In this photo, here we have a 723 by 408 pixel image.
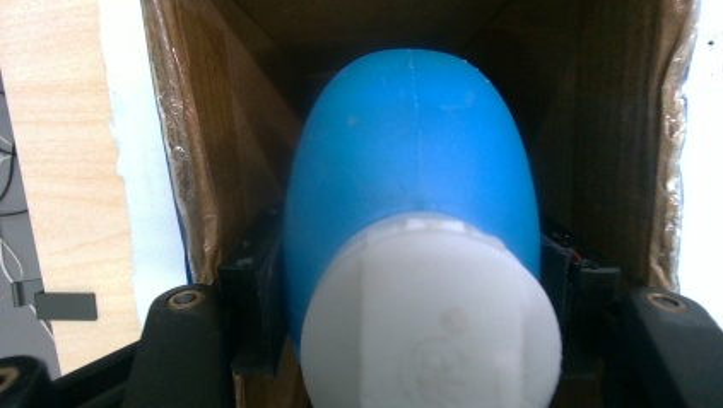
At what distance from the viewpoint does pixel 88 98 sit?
0.25m

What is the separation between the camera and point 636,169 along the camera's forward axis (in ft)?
0.25

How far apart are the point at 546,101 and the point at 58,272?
33.2 centimetres

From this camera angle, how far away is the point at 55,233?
0.27 meters

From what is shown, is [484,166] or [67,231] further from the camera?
[67,231]

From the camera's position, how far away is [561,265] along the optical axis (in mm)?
74

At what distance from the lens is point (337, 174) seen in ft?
0.23

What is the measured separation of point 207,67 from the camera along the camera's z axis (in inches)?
3.36

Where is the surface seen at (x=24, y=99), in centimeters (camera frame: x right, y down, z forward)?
(-23.4, -7.2, 25.6)

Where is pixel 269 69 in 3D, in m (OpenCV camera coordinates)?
(-0.030, -0.043, 0.119)

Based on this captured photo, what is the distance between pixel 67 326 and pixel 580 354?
0.34 m

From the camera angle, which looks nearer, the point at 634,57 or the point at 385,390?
the point at 385,390

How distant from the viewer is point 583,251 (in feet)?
0.24

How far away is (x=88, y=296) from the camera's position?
27.2cm

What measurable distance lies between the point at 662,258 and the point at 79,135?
32.1cm

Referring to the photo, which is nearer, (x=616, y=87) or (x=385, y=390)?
(x=385, y=390)

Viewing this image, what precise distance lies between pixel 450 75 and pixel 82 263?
30.3 cm

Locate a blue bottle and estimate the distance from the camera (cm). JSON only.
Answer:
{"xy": [411, 169], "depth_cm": 6.7}
